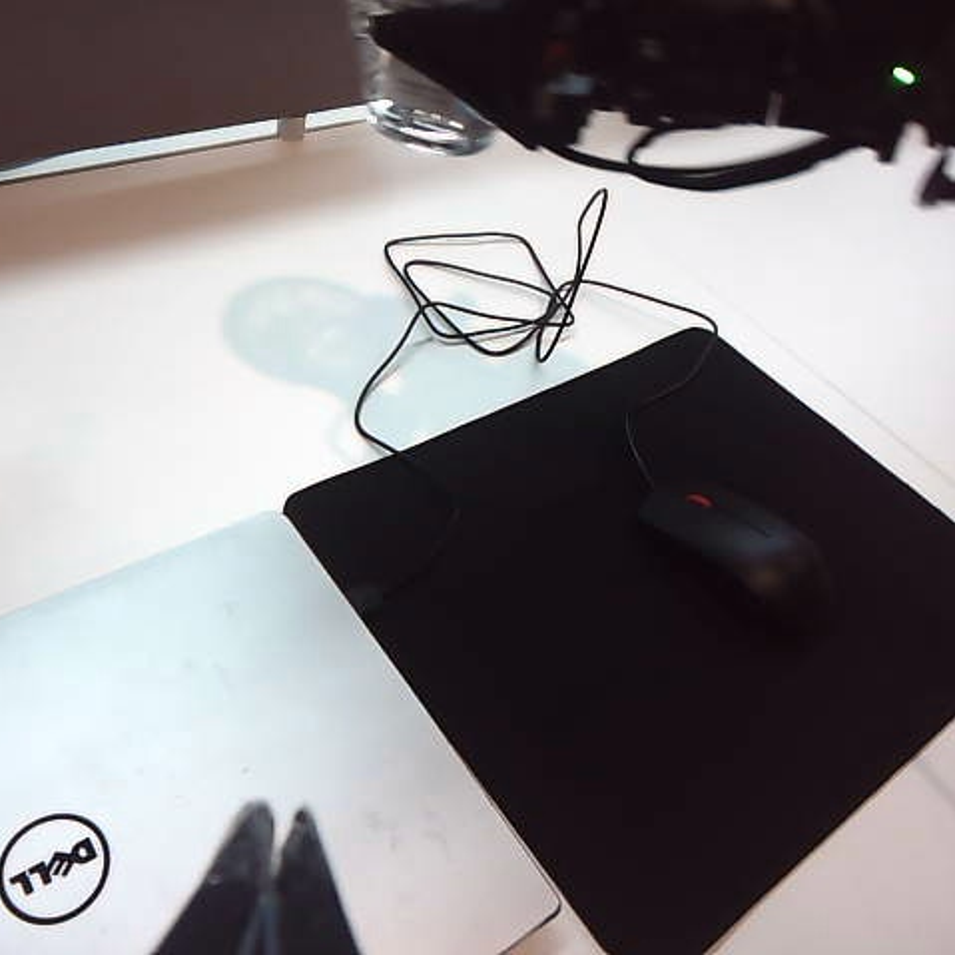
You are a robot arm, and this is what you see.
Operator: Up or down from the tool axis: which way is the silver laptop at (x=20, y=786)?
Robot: down
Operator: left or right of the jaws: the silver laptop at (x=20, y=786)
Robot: left
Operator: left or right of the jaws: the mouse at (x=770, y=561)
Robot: right
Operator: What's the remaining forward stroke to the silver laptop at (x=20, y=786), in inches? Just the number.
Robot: 7.5
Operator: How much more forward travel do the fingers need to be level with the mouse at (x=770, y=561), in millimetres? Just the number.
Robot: 335
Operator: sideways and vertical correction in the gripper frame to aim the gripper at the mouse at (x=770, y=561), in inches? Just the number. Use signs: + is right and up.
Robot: (8.6, -7.5)
